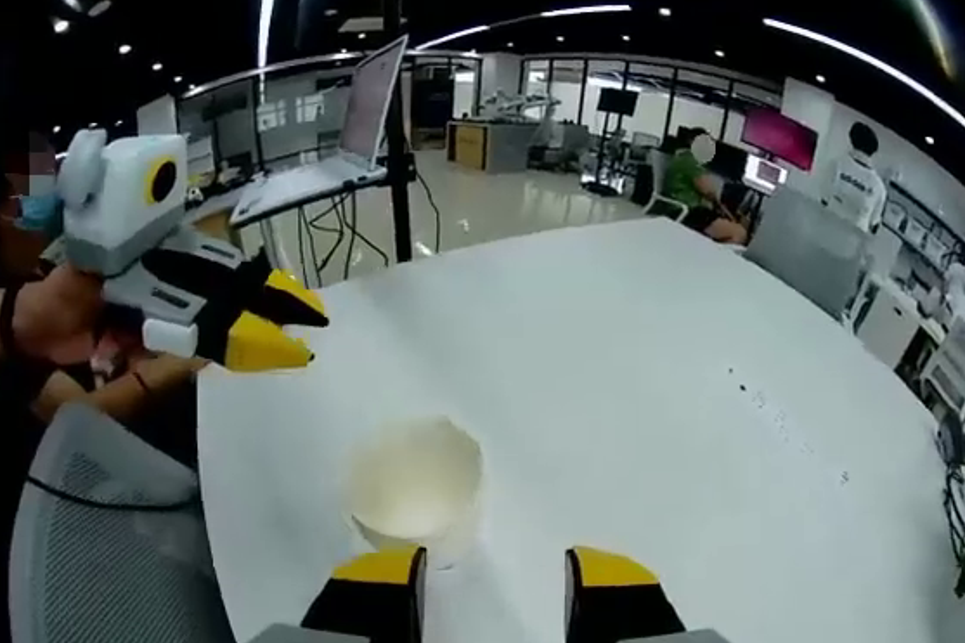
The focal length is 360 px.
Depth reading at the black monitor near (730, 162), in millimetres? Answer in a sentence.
The distance from the camera to the black monitor near (730, 162) is 2809 mm.

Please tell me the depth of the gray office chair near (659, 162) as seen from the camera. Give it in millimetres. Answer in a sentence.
From the look of it, the gray office chair near (659, 162) is 1864 mm from the camera.

